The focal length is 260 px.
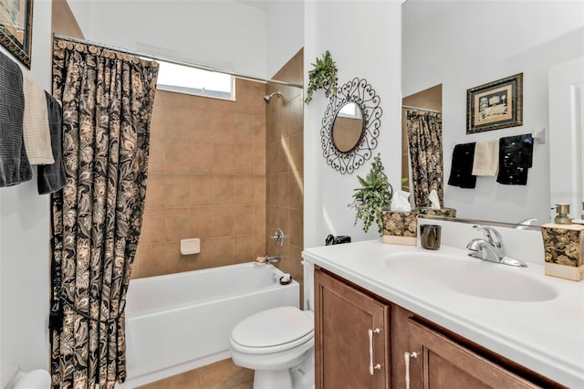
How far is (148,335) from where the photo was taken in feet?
5.52

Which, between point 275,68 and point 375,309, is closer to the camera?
point 375,309

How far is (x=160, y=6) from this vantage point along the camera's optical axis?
2320 mm

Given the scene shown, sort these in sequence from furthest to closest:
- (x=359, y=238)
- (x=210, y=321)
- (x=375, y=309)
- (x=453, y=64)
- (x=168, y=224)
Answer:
(x=168, y=224) > (x=210, y=321) > (x=359, y=238) > (x=453, y=64) > (x=375, y=309)

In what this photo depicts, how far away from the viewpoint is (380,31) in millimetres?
1372

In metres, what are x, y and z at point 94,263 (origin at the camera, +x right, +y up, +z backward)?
(-1.05, -0.37, -1.38)

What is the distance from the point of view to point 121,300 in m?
1.48

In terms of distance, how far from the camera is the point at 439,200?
116cm

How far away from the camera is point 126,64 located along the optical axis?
1.51 meters

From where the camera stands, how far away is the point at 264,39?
108 inches

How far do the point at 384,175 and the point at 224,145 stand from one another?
5.73 ft

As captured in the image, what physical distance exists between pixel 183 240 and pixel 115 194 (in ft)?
3.51

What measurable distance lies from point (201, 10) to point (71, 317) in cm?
266

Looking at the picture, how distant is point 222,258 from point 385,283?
214 centimetres

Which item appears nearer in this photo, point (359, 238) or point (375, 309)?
point (375, 309)

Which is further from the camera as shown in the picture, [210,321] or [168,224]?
[168,224]

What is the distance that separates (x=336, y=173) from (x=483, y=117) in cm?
87

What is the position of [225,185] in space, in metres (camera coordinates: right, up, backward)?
(-0.67, 0.09, -2.62)

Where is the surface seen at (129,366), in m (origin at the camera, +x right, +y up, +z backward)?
(-1.03, -1.09, -1.64)

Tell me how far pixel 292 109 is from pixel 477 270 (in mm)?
1763

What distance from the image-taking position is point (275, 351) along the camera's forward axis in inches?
52.9

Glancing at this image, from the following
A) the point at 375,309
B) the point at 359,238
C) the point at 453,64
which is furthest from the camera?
the point at 359,238

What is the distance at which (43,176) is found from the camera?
1065 millimetres
